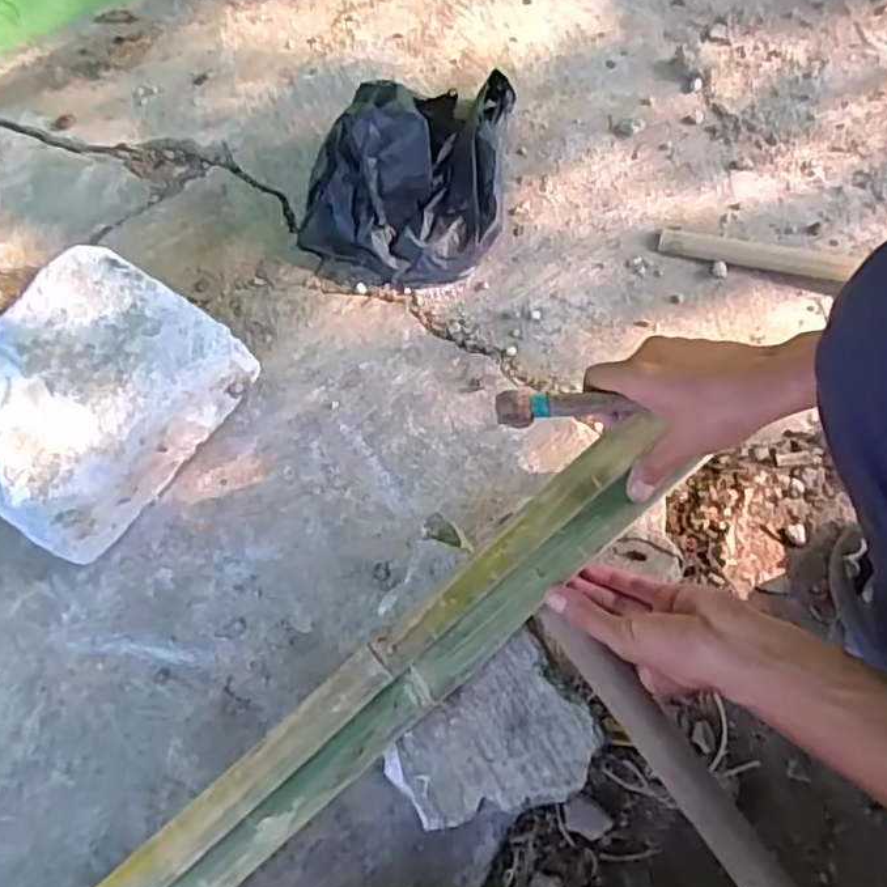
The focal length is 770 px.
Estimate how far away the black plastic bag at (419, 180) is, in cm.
74.6
